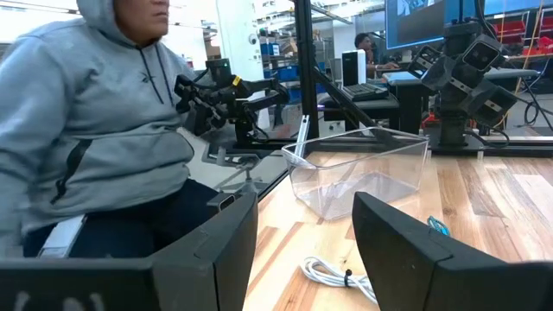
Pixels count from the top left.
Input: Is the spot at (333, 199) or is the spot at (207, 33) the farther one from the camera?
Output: The spot at (207, 33)
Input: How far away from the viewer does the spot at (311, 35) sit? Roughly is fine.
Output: 75 cm
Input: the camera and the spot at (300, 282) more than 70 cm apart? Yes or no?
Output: No
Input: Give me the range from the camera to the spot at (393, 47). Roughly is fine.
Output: 147 cm
